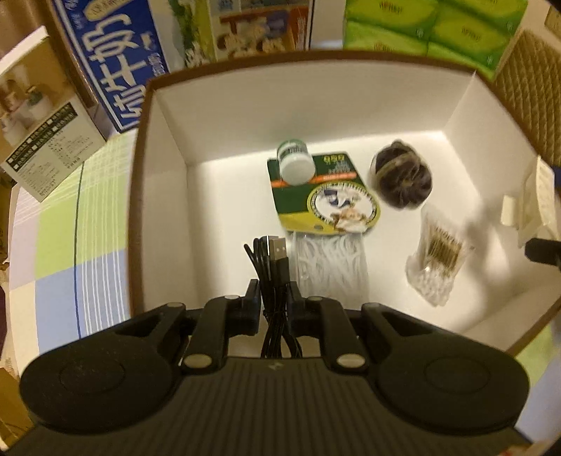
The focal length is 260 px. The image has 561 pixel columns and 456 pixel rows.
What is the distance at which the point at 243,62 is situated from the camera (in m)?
0.174

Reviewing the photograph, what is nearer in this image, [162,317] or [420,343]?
[420,343]

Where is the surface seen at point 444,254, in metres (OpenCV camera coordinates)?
(0.149, 0.028, 0.194)

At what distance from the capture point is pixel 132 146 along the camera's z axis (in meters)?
0.286

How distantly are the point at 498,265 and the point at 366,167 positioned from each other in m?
0.197

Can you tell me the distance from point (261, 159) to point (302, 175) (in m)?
0.058

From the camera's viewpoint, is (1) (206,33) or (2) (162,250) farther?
(1) (206,33)

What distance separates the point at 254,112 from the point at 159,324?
0.198 meters

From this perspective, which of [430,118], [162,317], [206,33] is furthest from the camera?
[430,118]

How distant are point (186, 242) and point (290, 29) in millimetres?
275

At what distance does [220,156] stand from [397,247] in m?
0.200

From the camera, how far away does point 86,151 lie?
10.64 inches

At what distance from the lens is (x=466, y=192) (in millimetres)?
254

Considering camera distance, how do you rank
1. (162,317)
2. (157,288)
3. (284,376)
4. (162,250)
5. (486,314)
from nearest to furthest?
(284,376)
(162,317)
(157,288)
(162,250)
(486,314)

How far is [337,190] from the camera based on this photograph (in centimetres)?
23.2

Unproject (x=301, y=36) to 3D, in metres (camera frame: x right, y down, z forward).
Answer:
(0.034, -0.238, 0.271)

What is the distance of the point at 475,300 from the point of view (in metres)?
0.199

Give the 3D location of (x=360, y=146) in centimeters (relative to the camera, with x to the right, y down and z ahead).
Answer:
(9.7, -8.7, 27.7)

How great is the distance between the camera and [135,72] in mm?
230

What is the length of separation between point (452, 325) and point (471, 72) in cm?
27.4

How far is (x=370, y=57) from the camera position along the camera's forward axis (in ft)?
0.606

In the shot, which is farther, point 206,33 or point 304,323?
point 206,33

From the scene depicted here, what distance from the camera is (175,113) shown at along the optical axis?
0.655ft
